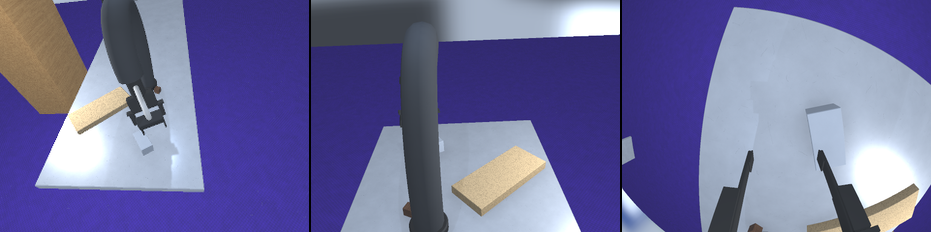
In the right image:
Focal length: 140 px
- range to the box at [880, 212]: 8 inches
- dist the box at [880, 212] to the cube at [755, 228]: 11 inches
- the block at [827, 134] depth estimate: 6 inches
- the surface at [796, 180] depth value: 9 inches
- closer to camera (the cube at [755, 228] vs the surface at [876, 32]): The cube at [755, 228]
